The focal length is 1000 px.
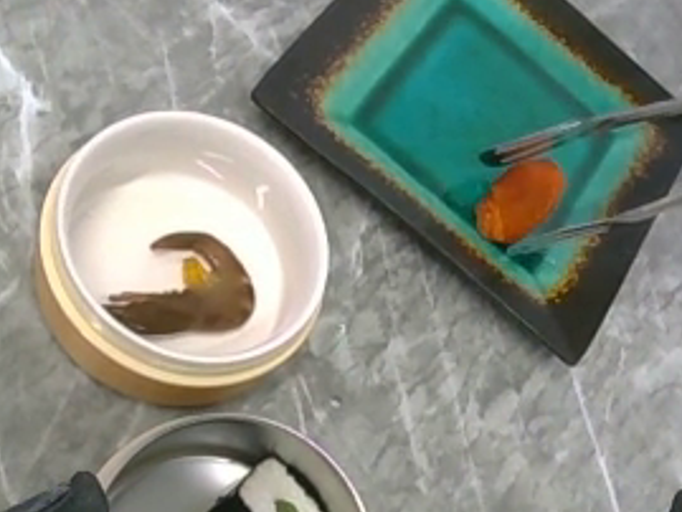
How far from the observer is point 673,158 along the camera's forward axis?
1.909 feet

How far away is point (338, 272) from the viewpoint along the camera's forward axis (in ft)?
1.598

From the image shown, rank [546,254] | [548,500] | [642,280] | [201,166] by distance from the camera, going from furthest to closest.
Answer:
[642,280] → [546,254] → [548,500] → [201,166]

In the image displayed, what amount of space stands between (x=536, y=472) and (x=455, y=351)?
0.073 metres

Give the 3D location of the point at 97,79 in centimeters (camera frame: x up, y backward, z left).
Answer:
(7.9, -48.1, 11.1)

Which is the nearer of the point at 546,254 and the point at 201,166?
the point at 201,166

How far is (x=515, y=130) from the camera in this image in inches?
21.90

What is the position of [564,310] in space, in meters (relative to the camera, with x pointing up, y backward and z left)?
(-0.028, -0.505, -0.115)

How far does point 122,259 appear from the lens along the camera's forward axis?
423 mm

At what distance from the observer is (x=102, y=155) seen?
1.340ft

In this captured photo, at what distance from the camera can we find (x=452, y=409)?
1.575 ft

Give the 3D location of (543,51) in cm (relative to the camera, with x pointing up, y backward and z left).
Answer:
(11.7, -58.7, -11.8)

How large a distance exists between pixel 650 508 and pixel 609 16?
318mm

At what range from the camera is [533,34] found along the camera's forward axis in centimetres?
58.7

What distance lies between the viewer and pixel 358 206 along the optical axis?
0.507m

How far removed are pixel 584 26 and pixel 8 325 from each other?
0.369 metres

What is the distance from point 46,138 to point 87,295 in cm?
11.1

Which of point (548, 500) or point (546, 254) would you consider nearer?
point (548, 500)

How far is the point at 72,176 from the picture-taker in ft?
1.285

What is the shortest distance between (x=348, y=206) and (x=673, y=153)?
8.30 inches

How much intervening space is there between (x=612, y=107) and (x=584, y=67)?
29mm

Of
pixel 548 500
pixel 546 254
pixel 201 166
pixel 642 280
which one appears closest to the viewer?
pixel 201 166
